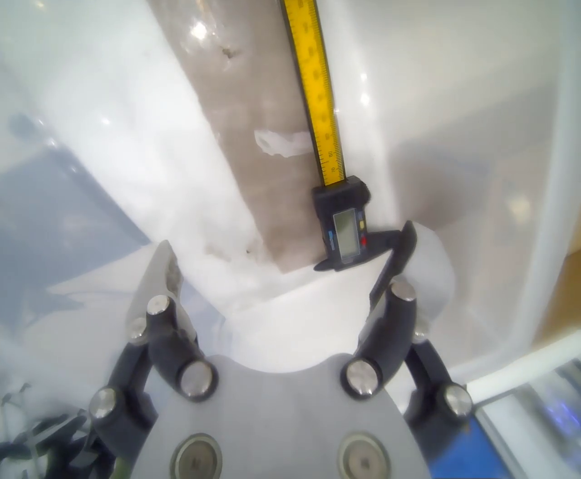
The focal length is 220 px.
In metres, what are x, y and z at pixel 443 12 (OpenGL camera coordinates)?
(0.085, 0.116, -0.101)

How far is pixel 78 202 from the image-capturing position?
137 millimetres

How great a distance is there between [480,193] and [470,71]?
88mm

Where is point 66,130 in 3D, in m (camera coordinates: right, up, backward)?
(-0.124, 0.058, -0.116)

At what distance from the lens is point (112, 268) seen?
0.170 metres

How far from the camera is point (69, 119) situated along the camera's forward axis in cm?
11.4

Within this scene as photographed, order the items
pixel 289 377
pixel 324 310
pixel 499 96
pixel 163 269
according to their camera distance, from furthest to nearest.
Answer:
pixel 324 310, pixel 499 96, pixel 163 269, pixel 289 377

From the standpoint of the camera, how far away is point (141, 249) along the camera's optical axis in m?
0.161

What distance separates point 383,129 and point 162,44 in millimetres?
126

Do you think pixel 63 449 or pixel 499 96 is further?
pixel 63 449

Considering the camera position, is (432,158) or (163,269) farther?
(432,158)

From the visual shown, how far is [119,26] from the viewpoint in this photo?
0.094m

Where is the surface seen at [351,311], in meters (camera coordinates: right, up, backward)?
(0.070, -0.082, -0.224)

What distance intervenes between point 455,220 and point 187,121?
207 millimetres

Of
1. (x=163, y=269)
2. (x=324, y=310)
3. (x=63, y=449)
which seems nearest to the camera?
(x=163, y=269)

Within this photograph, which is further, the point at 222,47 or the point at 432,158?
the point at 432,158

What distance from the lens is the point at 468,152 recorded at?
0.141 m

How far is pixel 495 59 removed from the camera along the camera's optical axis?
0.372 ft

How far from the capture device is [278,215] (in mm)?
155

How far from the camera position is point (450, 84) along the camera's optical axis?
12.1 centimetres

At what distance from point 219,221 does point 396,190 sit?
0.126 m

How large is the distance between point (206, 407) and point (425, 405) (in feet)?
0.208

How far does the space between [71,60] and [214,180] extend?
93mm
